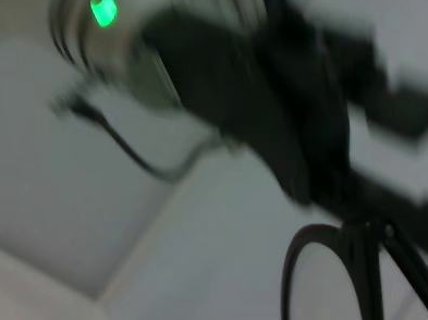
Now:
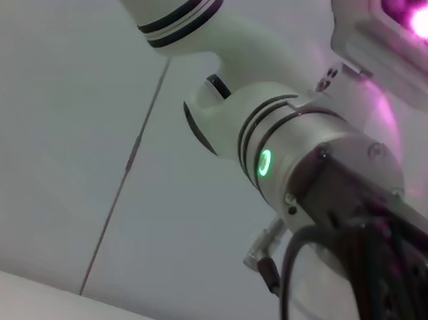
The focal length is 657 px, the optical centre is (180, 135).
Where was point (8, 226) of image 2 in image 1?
out of view
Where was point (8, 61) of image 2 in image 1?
out of view
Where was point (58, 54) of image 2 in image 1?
out of view
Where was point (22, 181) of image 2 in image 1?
out of view
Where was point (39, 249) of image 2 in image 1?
out of view
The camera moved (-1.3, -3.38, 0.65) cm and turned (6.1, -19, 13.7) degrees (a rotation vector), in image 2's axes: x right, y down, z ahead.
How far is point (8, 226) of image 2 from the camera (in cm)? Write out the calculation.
Match in image 1: out of view, so can't triangulate
Estimated depth ≈ 72.8 cm
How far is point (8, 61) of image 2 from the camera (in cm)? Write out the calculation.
Match in image 1: out of view, so can't triangulate
Estimated depth ≈ 70.2 cm
